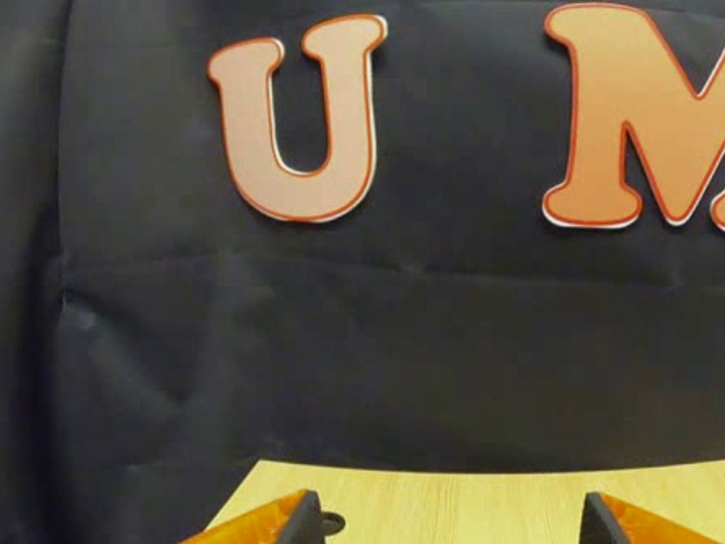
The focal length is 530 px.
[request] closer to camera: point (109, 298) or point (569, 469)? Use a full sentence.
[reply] Between point (109, 298) and point (569, 469), the one closer to the camera is point (569, 469).
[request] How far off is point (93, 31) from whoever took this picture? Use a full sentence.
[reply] The distance from the camera to point (93, 31) comes out to 728 mm.
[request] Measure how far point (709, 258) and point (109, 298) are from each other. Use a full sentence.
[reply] Going straight from point (709, 258) to point (109, 298) covers 889 mm.
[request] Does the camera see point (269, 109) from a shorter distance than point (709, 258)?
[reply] No.
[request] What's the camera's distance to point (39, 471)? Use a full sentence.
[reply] Measured from the camera, point (39, 471) is 664 mm away.
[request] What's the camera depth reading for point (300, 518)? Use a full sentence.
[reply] Point (300, 518) has a depth from the camera of 130 mm.
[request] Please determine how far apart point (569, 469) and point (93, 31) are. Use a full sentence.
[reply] The distance separating point (569, 469) and point (93, 31) is roughly 1107 mm.
